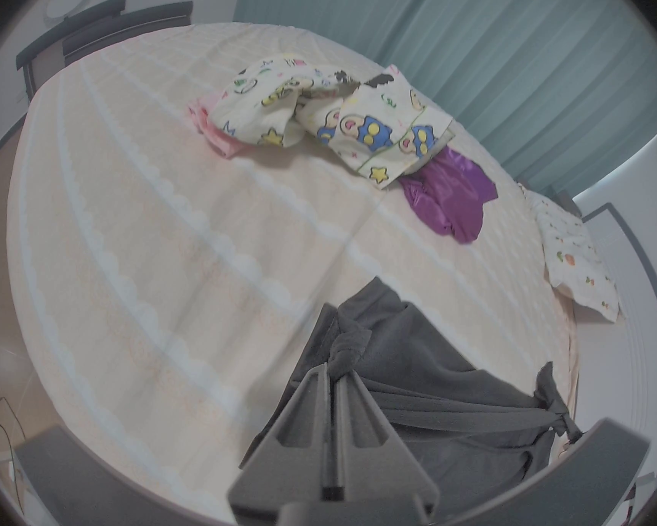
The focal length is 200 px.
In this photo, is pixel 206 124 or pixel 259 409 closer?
pixel 259 409

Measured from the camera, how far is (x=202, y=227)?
143mm

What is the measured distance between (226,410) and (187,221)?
0.476ft

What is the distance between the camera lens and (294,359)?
0.129m

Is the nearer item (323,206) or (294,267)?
(294,267)

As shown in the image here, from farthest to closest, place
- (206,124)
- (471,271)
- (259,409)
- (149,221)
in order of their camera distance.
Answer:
(471,271), (206,124), (149,221), (259,409)

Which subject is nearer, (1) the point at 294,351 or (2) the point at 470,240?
(1) the point at 294,351

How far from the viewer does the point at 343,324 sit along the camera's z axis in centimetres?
13.8

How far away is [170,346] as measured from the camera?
0.103 metres

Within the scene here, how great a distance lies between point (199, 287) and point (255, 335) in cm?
5.3

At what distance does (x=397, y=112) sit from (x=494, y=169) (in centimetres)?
78.2

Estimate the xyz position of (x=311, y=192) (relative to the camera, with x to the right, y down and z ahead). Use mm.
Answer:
(-18, -72, 197)

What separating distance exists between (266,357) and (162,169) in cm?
19.8

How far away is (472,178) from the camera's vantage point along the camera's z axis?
24.4 cm

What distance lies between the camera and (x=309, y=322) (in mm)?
144

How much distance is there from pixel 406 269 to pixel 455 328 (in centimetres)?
9.1

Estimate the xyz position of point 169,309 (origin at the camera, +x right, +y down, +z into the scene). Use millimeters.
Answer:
(-110, 31, 112)

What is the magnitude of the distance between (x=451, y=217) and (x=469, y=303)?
0.379ft

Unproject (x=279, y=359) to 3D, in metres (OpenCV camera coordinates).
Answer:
(-0.034, 0.066, 0.126)

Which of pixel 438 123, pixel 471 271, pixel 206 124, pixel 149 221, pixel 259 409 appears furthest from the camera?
pixel 471 271

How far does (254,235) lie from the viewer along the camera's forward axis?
0.157 metres

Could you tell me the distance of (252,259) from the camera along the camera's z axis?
0.149 meters

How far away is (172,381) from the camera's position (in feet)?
0.310
